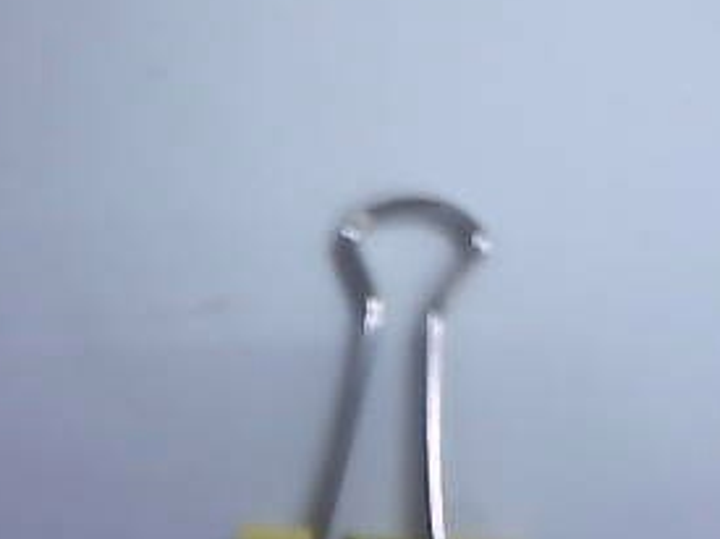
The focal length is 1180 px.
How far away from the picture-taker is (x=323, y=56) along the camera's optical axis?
0.119 metres

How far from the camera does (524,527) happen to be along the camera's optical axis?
107 millimetres

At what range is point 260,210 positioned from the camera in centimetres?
11.6

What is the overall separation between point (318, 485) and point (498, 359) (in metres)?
0.020

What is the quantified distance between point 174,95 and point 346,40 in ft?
0.059

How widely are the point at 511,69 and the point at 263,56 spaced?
0.025 metres

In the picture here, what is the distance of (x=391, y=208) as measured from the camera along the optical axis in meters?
0.114

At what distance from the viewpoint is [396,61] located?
11.7cm

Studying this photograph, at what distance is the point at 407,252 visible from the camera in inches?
4.46

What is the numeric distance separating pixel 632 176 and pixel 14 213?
60 millimetres

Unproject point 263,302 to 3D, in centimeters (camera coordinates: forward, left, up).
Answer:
(11.5, 0.9, -0.3)

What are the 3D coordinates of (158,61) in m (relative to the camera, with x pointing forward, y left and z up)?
(0.121, 0.020, 0.021)

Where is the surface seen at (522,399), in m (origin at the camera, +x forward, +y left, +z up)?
(0.109, -0.015, -0.012)

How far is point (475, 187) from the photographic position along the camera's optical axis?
0.113 meters

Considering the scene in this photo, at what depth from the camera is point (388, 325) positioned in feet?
0.368

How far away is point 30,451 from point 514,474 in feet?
0.146

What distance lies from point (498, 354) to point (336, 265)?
1.8cm

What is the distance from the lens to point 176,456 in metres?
0.113
